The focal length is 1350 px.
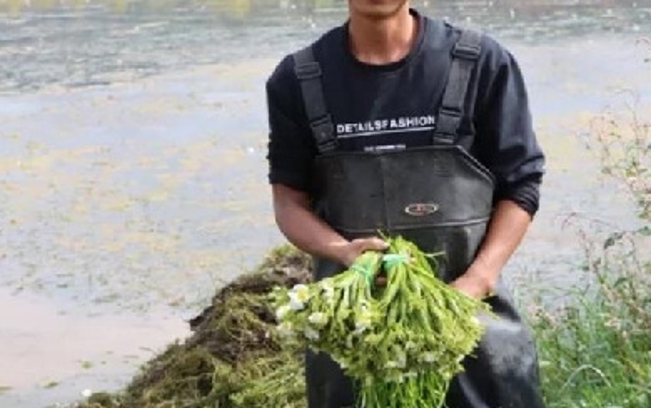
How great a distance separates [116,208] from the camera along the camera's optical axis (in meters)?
8.43

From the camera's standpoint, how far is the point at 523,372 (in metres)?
2.99

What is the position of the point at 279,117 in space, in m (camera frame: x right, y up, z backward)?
(-0.10, 0.19, -3.01)

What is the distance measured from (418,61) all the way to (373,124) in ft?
0.57

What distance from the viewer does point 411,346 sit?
2.66m

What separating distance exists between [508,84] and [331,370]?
2.41 ft

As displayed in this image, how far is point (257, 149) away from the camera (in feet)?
31.8

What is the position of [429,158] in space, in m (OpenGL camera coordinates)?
(0.22, 0.10, -2.90)

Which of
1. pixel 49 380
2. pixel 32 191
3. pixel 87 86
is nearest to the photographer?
pixel 49 380

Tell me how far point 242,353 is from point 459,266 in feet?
5.57

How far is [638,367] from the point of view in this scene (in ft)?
13.2

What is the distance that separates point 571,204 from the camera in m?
7.58

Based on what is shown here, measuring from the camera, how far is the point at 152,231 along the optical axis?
25.7ft

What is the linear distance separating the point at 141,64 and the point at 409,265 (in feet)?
39.0

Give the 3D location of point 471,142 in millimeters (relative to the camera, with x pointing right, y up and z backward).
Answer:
(320, 134, -2978)

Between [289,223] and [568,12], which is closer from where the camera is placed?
[289,223]

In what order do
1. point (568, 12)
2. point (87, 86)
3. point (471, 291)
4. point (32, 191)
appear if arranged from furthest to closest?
point (568, 12)
point (87, 86)
point (32, 191)
point (471, 291)

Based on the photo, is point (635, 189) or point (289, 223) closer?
point (289, 223)

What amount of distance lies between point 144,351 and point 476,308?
3.43m

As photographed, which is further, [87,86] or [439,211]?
[87,86]

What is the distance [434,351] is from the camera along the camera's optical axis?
8.74 ft

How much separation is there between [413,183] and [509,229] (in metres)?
0.25

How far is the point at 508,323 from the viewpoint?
3019 millimetres
